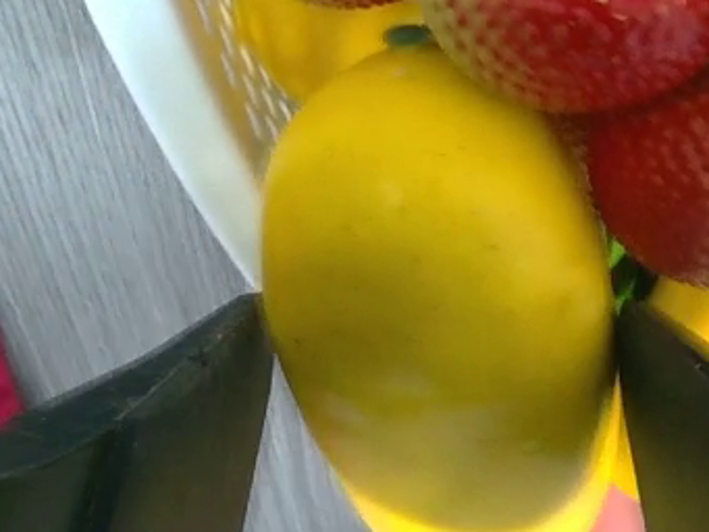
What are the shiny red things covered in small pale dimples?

They look like strawberries, possibly artificial ones.

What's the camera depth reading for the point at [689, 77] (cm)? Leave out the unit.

10.1

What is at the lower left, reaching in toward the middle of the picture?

A dark gripper finger

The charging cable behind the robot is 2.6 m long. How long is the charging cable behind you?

2.6 m

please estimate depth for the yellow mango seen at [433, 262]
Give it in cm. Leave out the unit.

11.1

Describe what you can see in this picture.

A close-up shows a large yellow fruit between dark gripper fingers, with red strawberries and more yellow items beside it in a pale basket on a grey wood-grain surface.

